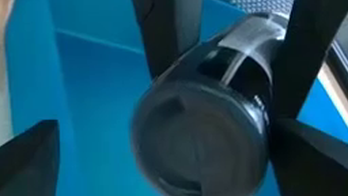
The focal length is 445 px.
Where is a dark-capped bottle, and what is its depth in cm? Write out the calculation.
Position in the image: (203, 138)
Endpoints: (140, 98), (268, 116)
Size in pixels = √((268 - 140)² + (116 - 98)²) = 129 px
Real size ≈ 3.0 cm
Distance = focal length × real size / size in pixels = 445 × 3.0 / 129 = 10.3 cm
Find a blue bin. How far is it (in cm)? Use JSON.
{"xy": [57, 71], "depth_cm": 19.6}
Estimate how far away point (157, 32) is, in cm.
12.1
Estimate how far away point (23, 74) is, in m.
0.240
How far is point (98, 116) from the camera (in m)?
0.291
